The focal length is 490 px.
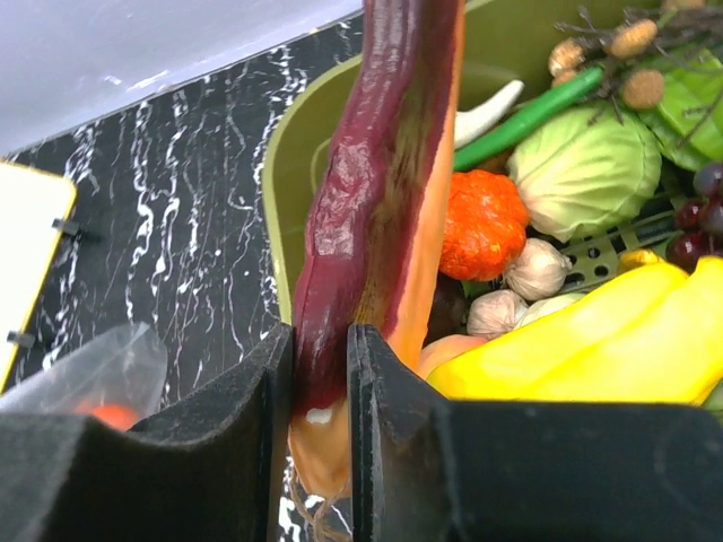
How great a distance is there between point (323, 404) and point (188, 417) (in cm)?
6.4

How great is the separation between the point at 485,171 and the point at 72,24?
0.541 m

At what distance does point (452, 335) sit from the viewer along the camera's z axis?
345 millimetres

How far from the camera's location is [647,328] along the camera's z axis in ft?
0.723

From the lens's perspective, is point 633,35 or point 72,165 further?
point 72,165

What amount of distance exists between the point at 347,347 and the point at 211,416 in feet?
0.185

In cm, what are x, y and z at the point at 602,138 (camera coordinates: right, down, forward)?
(15.2, -8.4, 31.2)

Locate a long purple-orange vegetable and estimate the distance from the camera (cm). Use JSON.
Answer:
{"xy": [377, 191], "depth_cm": 13.6}

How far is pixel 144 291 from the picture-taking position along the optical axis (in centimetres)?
55.8

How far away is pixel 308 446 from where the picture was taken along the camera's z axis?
0.140 metres

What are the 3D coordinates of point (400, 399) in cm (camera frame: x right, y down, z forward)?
(0.7, 2.2, 8.6)

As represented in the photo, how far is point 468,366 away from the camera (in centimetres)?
26.7

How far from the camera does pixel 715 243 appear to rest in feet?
0.891

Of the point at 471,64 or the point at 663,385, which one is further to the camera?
the point at 471,64

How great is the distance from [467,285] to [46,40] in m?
0.594

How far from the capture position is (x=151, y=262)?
1.860 ft

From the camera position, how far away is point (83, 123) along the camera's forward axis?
698 mm

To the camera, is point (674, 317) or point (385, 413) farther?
point (674, 317)
